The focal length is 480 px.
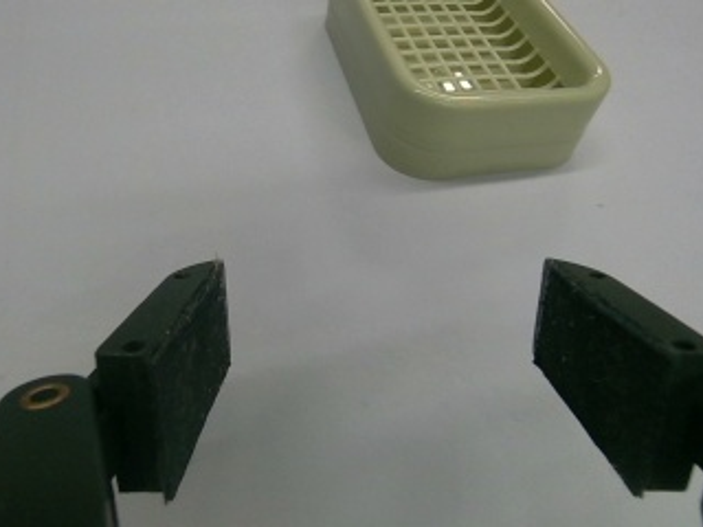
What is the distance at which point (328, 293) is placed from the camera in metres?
0.146

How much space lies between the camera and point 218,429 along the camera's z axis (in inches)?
4.68

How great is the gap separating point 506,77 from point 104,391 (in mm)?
189

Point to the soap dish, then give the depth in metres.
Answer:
(466, 93), 0.159 metres

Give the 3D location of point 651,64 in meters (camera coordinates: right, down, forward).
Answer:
(0.155, -0.103, 0.251)

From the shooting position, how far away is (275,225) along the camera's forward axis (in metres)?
0.158

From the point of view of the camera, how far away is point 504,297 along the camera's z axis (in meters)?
0.154

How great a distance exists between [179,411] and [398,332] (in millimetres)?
81

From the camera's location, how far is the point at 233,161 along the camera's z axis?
17.2cm

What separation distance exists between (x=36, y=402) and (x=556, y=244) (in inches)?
6.27

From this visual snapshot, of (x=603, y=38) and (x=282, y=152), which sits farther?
(x=603, y=38)

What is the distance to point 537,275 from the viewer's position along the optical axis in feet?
0.528

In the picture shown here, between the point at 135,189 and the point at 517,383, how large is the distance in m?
0.136

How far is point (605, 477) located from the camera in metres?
0.126

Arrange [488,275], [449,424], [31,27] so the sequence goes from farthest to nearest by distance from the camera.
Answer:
[31,27] > [488,275] > [449,424]

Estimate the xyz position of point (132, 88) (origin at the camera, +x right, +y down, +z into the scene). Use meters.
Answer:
(-0.088, -0.070, 0.187)

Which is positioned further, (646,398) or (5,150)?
(5,150)

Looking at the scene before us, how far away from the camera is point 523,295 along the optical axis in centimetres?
15.6
